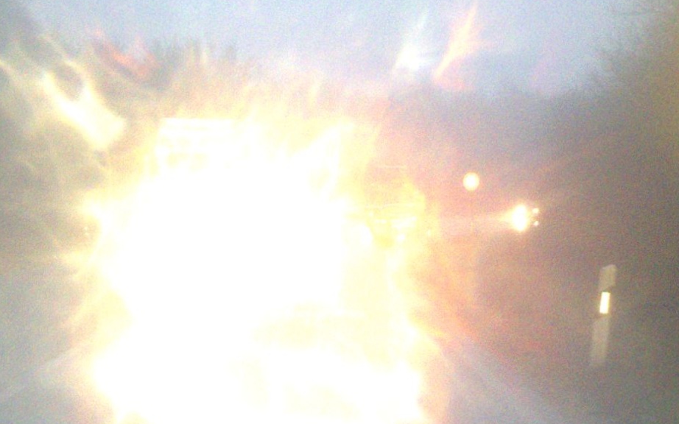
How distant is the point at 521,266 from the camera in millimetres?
19925

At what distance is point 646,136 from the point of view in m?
19.8

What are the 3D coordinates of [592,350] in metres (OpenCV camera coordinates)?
(1.99, 1.09, 19.87)

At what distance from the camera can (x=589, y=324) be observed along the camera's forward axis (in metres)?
19.8

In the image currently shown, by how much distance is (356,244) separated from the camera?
2920cm

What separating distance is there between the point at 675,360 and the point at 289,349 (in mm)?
9748

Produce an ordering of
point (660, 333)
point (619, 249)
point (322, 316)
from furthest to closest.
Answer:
point (322, 316) → point (619, 249) → point (660, 333)

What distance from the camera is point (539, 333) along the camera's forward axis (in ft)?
64.9

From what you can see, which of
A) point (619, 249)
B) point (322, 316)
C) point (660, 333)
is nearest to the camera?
point (660, 333)

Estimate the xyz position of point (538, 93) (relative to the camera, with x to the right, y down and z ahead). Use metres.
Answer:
(1.56, -0.92, 19.79)

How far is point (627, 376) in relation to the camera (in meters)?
20.0

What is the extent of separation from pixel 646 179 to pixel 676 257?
2.14 feet

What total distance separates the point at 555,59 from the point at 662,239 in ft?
5.35

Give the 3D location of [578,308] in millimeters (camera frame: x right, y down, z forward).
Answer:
(2014, 803, 21316)

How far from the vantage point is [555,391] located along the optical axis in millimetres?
20054

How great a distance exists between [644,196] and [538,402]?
5.91ft

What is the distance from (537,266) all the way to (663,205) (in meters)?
1.09

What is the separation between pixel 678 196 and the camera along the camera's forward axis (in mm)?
19798

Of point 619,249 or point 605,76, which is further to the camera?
point 619,249

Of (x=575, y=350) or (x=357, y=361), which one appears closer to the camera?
(x=575, y=350)

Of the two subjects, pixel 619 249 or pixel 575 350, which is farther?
pixel 619 249

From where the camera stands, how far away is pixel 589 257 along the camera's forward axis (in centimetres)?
1971

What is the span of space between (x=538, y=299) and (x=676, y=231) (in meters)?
1.20
